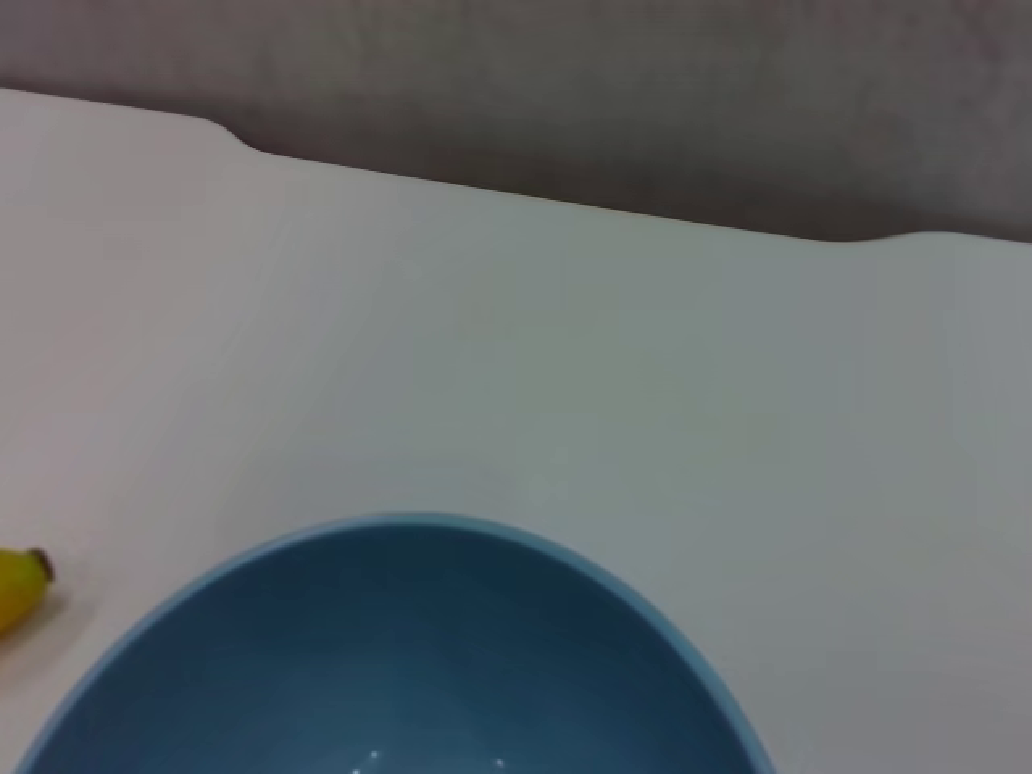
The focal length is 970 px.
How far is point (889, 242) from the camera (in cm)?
48.7
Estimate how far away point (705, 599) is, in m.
0.335
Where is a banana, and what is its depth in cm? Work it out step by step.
Pixel: (26, 571)
Edge pixels: (27, 550), (27, 615)
Size in the image = 615 - 550 = 65 px
Physical size ≈ 2.1 cm
Depth = focal length × physical size / size in the image = 970 × 2.1 / 65 = 31.3 cm
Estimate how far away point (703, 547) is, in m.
0.352
